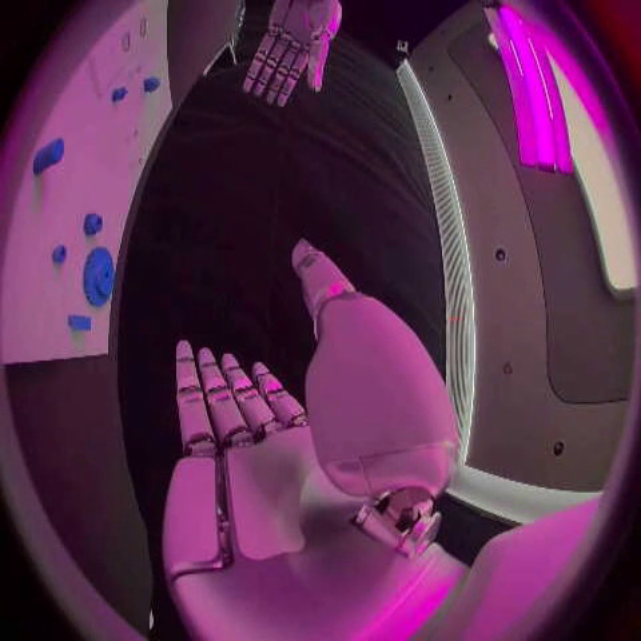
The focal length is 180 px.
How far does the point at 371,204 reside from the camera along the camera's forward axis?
803 millimetres

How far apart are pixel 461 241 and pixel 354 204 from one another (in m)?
0.95

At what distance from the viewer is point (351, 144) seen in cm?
79.8

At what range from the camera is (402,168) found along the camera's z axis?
99.0cm

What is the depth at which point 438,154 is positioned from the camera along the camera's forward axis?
3.756 feet

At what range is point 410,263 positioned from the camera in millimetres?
887

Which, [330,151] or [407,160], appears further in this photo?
[407,160]

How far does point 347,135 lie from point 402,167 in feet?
1.55

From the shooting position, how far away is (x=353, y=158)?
787 mm

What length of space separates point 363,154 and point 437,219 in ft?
2.42

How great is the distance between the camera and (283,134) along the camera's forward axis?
62.8 centimetres

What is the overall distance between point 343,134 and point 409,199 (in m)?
0.53

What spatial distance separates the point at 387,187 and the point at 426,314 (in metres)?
0.63

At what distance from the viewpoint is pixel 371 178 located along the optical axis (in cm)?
82.8

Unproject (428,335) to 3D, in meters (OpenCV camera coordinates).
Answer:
(0.648, 0.071, 0.917)

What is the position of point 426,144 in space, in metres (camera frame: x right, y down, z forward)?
(1.062, -1.352, 1.205)

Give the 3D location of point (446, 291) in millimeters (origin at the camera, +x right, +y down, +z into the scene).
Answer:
(896, -158, 1031)

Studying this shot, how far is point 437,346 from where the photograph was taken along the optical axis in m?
0.96

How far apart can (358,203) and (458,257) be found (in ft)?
2.92
